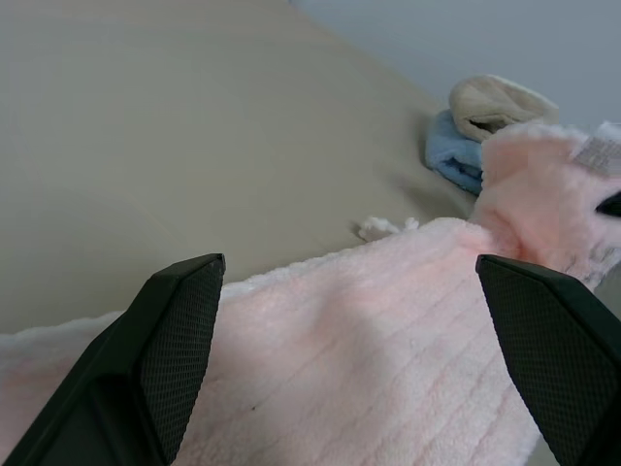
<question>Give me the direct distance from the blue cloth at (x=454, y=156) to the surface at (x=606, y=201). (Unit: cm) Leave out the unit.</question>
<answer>15.2</answer>
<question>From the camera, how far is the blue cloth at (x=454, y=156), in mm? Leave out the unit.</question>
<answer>340</answer>
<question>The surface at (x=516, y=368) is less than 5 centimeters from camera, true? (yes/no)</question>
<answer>No.</answer>
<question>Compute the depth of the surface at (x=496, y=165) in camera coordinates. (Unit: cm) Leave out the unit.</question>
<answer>24.1</answer>
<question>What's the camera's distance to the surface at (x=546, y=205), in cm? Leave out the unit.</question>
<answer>21.5</answer>
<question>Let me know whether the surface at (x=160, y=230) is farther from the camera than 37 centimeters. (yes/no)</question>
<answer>No.</answer>
